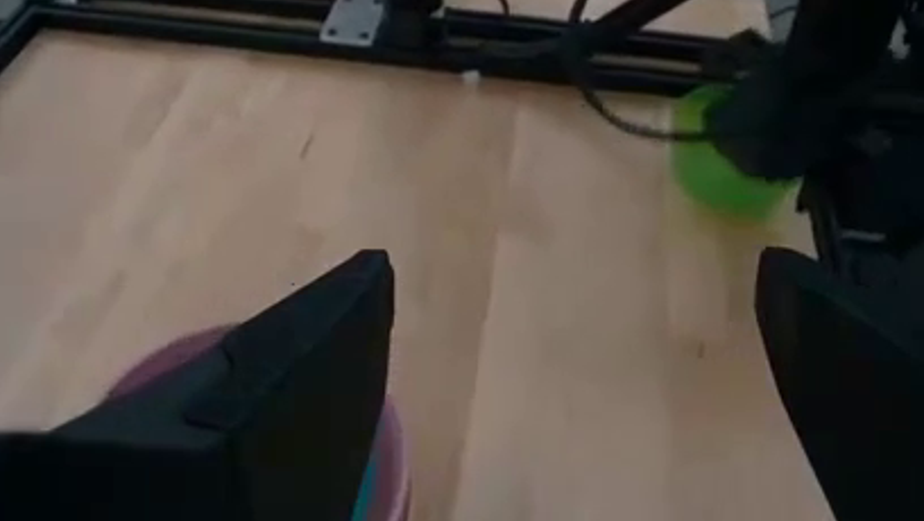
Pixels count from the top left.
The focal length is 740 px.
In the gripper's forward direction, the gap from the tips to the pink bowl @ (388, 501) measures 6 inches.
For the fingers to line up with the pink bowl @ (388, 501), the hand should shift 3 inches left.
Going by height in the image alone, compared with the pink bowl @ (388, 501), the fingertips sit higher.
